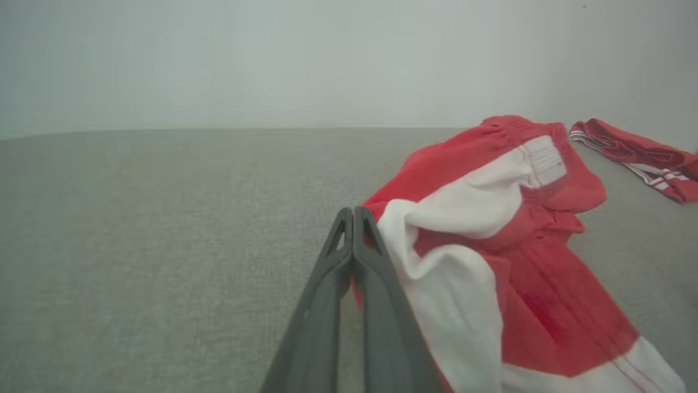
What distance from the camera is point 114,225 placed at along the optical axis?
18.5 centimetres

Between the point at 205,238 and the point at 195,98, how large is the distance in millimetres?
384

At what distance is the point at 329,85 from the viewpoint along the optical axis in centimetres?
49.4

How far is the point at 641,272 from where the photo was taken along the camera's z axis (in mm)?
211

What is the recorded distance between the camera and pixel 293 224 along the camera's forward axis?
0.200 meters

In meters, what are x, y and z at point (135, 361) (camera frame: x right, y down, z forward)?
(-0.107, 0.077, 0.125)

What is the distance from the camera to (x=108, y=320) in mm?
137

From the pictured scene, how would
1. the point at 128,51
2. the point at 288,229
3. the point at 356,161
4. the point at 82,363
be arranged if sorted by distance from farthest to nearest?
1. the point at 128,51
2. the point at 356,161
3. the point at 288,229
4. the point at 82,363

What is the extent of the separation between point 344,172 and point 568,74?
0.666 meters

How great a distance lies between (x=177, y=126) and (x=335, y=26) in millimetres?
332

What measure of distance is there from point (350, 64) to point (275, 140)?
270 mm

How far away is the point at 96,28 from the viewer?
1.189ft

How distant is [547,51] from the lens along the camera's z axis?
544 mm

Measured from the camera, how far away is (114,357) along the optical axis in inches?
4.92

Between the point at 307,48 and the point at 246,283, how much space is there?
430mm

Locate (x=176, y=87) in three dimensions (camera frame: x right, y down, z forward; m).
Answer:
(-0.293, -0.204, 0.437)

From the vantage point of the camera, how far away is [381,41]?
1.534 feet

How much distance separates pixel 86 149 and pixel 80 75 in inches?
9.77

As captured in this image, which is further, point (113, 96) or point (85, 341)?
point (113, 96)

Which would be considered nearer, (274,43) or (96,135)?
(96,135)

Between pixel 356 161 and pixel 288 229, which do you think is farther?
pixel 356 161

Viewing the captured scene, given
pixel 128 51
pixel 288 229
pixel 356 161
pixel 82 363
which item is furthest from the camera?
pixel 128 51

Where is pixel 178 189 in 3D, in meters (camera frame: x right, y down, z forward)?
(-0.145, -0.016, 0.220)
